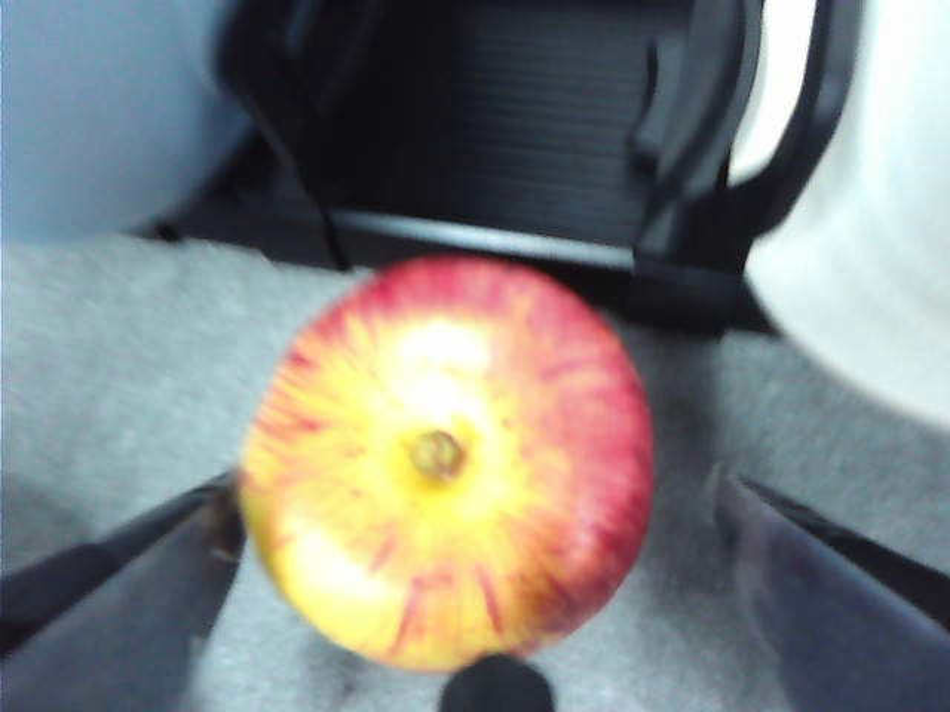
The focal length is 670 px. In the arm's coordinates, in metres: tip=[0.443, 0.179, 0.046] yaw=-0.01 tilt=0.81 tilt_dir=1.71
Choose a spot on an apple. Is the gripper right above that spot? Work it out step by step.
Apple: pixel (446, 460)
Spot straight below the gripper: (486, 482)
Error right in the image ≈ -0.001 m
Error up in the image ≈ -0.006 m, ignoring height (the point only appears above the landing spot because of the viewpoint)
Image right, in the arm's axes = (cos(yaw), sin(yaw)) = (cos(-0.01), sin(-0.01)) = (1.000, -0.010)
Image up, in the arm's axes = (-sin(yaw), cos(yaw)) = (0.010, 1.000)
Move = error right * image right + error up * image up = -0.001 * (1.000, -0.010) + (-0.006) * (0.010, 1.000) = (-0.001, -0.006) m
Goal = tip + move = (0.443, 0.179) + (-0.001, -0.006) = (0.442, 0.173) m
Distance to move = sqrt((-0.001)^2 + (-0.006)^2) = 0.006 m
Lined up (within 0.02 m)? 0.006 < 0.02, so yes
